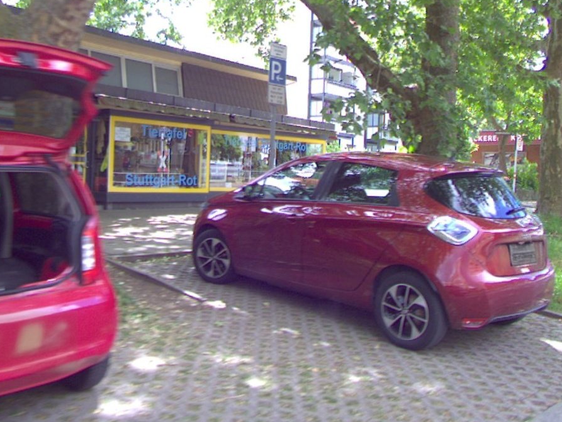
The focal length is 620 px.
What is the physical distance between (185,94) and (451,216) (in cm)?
1255

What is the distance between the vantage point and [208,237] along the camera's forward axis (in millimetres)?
7162

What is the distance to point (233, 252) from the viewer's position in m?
6.93

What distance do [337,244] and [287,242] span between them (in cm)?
66

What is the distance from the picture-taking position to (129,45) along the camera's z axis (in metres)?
14.7

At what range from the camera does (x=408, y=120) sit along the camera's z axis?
27.6 feet

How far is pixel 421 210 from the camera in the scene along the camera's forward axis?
536 cm

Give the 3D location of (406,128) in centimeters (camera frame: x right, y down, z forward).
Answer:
(159, -103, 827)

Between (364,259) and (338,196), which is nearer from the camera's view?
(364,259)

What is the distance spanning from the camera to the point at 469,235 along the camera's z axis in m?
5.20

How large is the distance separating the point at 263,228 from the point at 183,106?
336 inches

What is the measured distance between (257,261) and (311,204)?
984 millimetres

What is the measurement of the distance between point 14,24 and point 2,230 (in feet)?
9.22

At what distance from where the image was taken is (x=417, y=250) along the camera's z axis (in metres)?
5.22

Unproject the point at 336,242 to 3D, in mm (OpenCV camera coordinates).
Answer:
(493, 275, 5818)

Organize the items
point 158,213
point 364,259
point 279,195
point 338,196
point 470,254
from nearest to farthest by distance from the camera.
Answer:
point 470,254, point 364,259, point 338,196, point 279,195, point 158,213

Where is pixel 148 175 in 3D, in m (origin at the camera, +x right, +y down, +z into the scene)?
(-3.20, -0.82, 14.75)

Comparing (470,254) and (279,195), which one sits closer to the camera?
(470,254)

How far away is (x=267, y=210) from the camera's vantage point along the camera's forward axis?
6481 millimetres

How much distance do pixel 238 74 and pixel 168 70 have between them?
2.85 meters

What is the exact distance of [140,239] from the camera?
30.9 feet

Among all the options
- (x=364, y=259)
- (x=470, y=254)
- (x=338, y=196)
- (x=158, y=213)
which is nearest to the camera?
(x=470, y=254)
